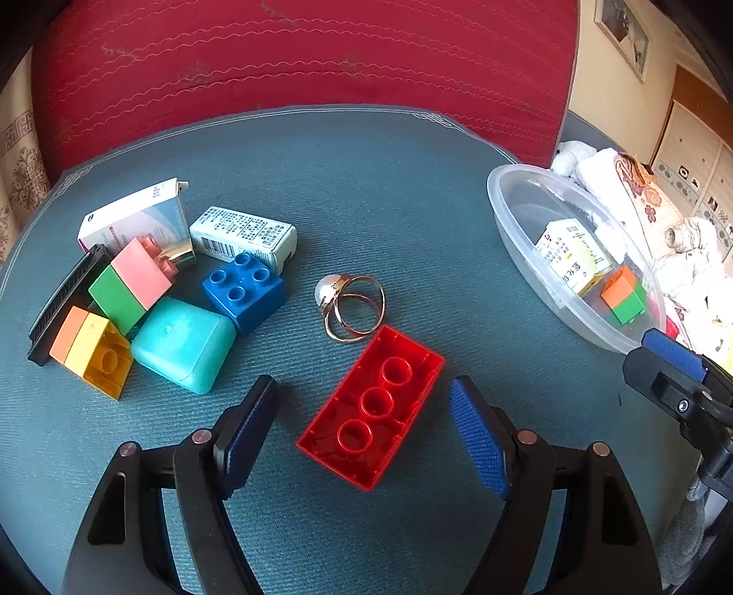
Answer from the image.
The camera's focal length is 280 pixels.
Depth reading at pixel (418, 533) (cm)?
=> ~8.8 cm
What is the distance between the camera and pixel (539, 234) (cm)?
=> ~22.0 cm
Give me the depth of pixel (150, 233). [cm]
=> ~13.2 cm
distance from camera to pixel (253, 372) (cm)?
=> ~12.3 cm
